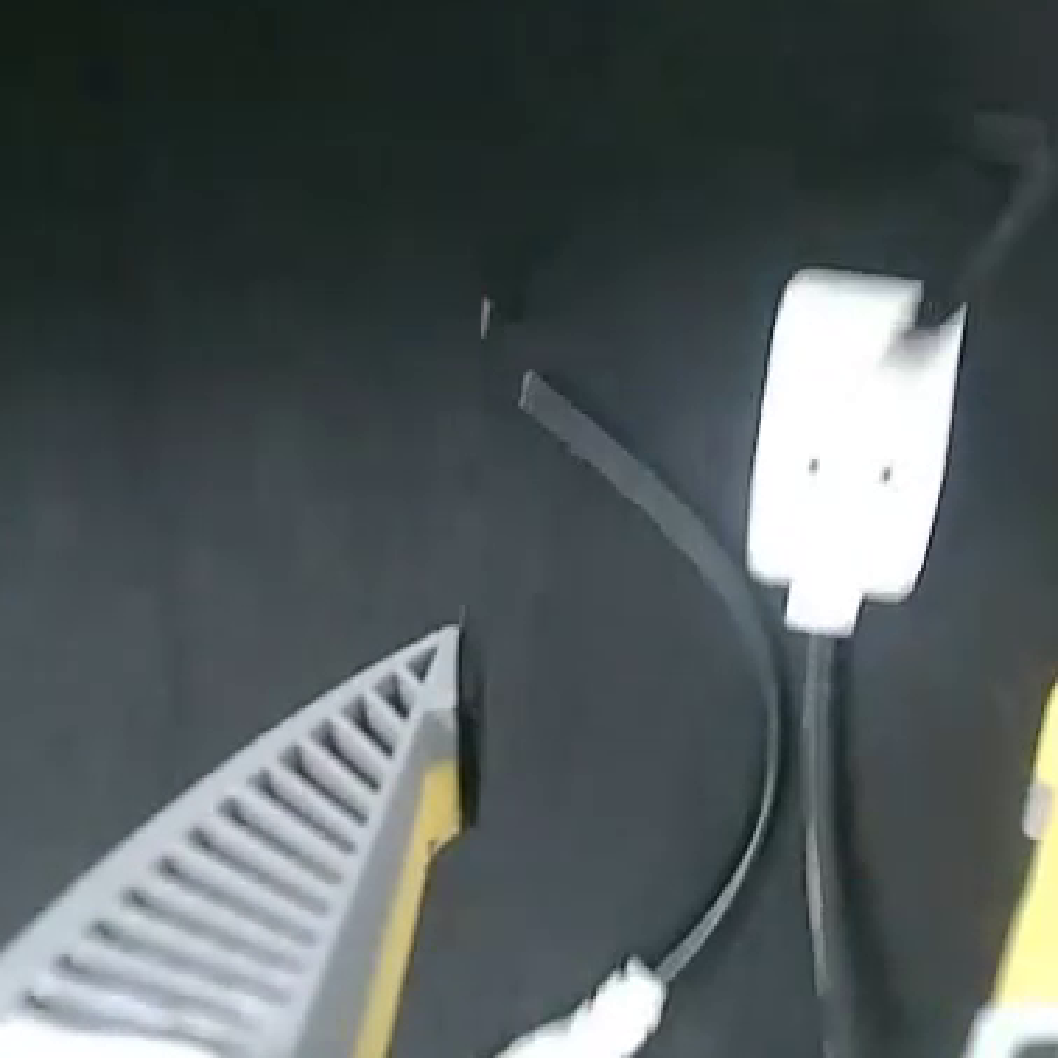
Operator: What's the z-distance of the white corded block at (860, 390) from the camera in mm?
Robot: 208 millimetres
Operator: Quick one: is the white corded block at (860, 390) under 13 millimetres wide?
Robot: no
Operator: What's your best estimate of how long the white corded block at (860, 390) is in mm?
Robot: 61 millimetres
